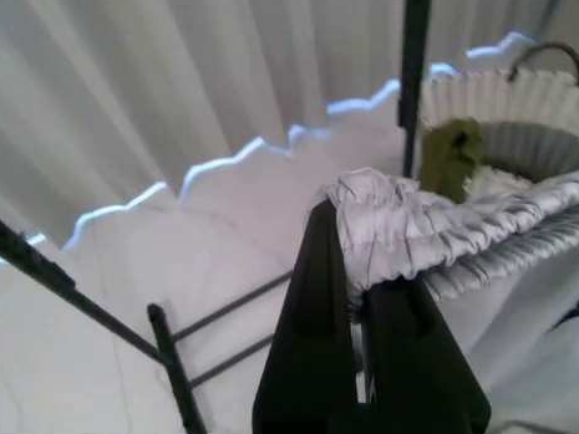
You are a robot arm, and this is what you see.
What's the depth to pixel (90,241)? About 139.1 cm from the camera.
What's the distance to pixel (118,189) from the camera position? Close to 140.5 cm.
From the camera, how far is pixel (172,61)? The depth is 117.9 cm.
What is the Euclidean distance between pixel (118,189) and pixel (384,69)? Somewhere around 104.8 cm.
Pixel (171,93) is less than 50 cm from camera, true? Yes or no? no
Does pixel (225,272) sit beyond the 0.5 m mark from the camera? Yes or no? yes
